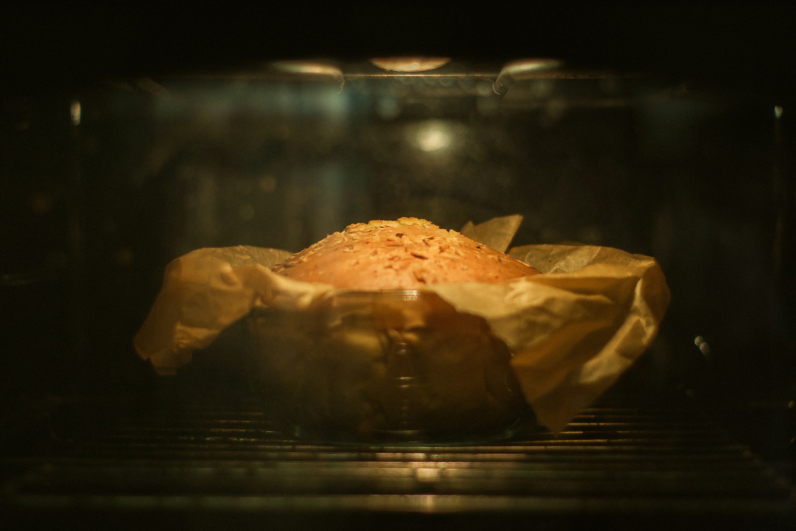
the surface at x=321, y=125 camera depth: 68.3 cm
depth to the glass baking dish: 49.2 cm
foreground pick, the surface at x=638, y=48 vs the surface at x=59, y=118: The surface at x=638, y=48
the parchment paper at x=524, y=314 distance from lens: 47.4 cm
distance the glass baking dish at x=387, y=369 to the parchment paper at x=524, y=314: 10.3 cm
